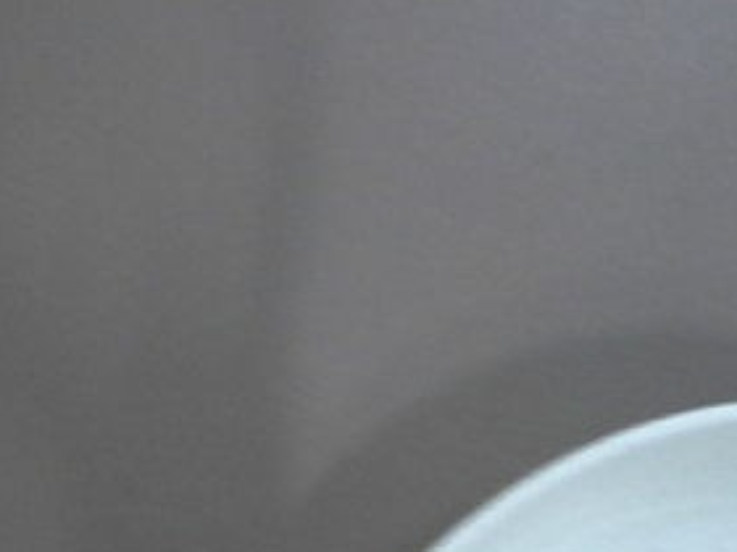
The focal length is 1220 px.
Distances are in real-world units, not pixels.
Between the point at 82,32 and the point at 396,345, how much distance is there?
0.083m

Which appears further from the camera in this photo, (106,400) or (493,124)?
(493,124)

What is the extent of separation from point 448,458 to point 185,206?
69 mm

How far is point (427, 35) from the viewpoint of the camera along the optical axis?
0.798 feet

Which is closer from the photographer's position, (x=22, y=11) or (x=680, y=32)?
(x=22, y=11)

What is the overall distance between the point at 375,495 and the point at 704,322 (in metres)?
0.074

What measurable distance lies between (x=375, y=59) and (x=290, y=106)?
1.9cm

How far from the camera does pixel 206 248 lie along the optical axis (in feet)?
0.753

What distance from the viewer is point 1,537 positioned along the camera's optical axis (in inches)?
8.46

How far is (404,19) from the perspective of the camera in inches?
9.56

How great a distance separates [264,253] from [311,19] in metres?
0.047

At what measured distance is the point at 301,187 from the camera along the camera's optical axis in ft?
0.768

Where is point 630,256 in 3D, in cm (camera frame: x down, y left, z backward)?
(-0.4, -5.1, -24.3)

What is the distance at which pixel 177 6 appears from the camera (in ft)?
0.772

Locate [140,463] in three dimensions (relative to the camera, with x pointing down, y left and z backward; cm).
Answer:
(3.4, 4.2, -22.1)

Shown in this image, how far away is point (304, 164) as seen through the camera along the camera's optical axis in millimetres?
235

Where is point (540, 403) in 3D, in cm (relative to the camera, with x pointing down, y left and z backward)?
(2.5, -3.3, -23.6)

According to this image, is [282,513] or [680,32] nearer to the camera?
[282,513]

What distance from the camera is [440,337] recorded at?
0.234 metres

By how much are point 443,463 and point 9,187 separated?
3.77 inches

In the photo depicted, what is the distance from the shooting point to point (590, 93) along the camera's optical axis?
247 millimetres
